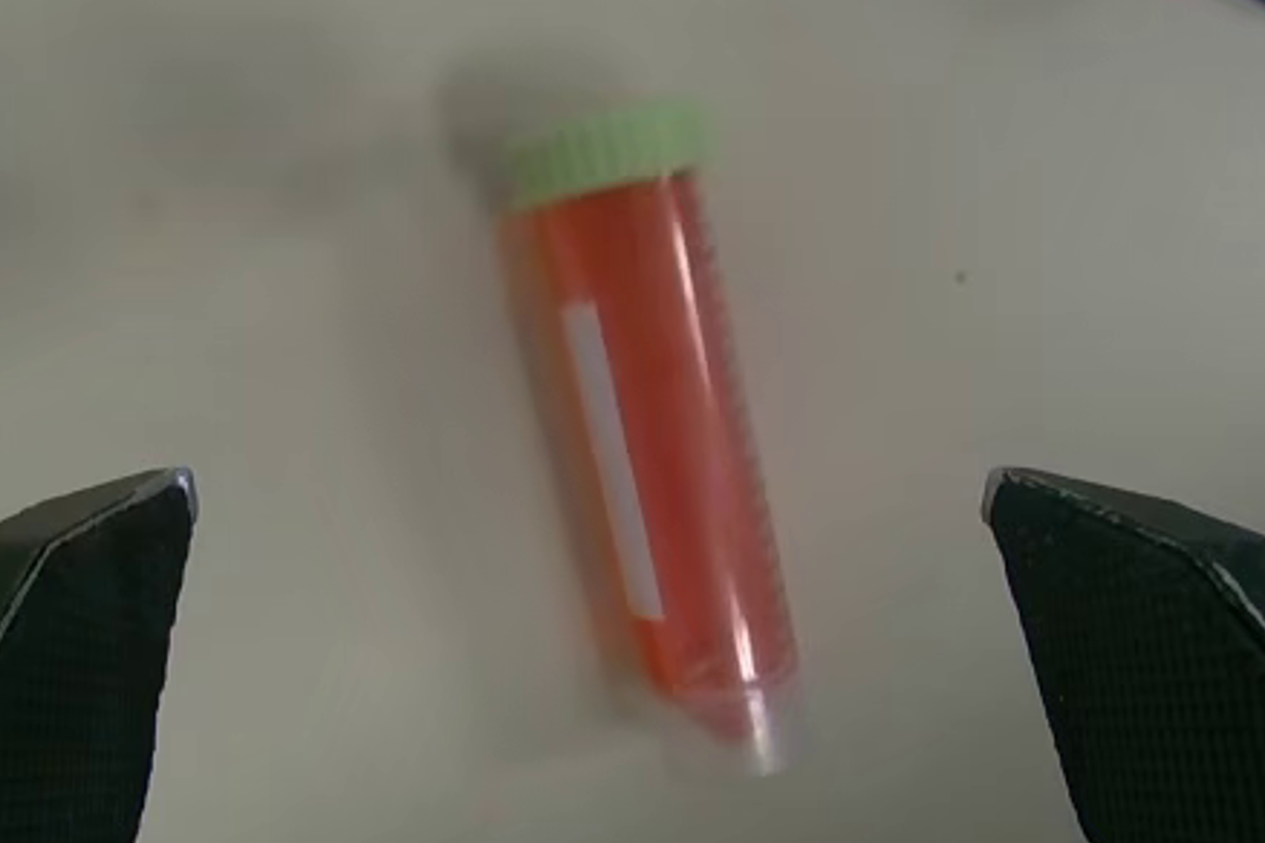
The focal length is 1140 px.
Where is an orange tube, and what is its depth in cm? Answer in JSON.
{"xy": [625, 307], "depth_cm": 18.4}
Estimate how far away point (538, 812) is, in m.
0.209
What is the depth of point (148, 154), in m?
0.192
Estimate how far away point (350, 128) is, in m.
0.196
